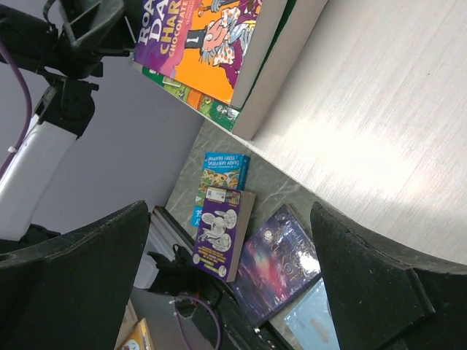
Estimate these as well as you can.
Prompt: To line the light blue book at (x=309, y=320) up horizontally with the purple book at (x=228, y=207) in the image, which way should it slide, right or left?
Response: left

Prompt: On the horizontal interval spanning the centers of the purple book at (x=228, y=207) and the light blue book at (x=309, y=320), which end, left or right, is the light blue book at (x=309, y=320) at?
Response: right

